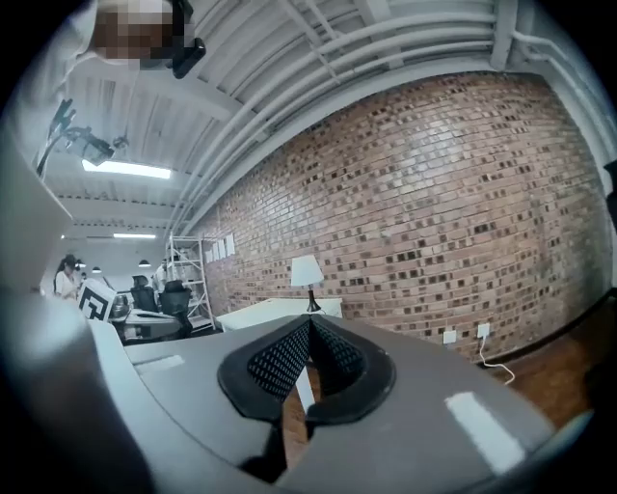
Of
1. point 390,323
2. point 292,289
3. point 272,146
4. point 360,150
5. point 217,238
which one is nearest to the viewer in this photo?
point 390,323

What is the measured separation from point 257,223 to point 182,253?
2.35 meters

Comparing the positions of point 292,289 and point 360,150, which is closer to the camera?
point 360,150

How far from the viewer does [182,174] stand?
2.16 metres

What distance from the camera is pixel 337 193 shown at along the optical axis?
1107mm

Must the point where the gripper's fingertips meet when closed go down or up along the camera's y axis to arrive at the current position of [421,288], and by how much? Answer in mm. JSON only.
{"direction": "down", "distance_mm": 239}

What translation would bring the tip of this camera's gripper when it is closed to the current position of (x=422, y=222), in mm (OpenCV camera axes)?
(736, -182, 681)

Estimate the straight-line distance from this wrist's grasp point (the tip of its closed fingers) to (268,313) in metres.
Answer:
1.07

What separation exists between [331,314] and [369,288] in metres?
0.33

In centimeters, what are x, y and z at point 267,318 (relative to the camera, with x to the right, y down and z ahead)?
(-27.3, 51.0, 89.2)

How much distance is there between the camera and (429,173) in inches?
29.46

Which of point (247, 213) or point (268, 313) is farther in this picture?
point (247, 213)

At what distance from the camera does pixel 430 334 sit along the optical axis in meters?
0.71

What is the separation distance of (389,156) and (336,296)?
112.9 centimetres

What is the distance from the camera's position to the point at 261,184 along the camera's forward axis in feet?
5.33

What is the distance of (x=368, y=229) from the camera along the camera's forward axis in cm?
98.0

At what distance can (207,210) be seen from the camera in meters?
2.59

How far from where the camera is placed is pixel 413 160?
80.3 centimetres

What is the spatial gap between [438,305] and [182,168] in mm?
3823

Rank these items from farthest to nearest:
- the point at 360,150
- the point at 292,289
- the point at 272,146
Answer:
the point at 272,146 → the point at 292,289 → the point at 360,150

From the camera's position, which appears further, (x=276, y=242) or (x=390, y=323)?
(x=276, y=242)

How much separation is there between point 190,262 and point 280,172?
2.59m

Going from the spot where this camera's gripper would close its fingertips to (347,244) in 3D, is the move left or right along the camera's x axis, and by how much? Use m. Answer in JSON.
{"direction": "right", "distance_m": 0.298}

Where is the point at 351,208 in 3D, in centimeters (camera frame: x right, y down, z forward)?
(32.1, -25.2, 104.9)

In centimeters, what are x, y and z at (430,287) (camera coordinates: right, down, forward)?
(77.8, 28.3, 74.9)

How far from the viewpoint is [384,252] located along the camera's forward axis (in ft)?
3.02

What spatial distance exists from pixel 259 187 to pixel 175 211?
2.59 m
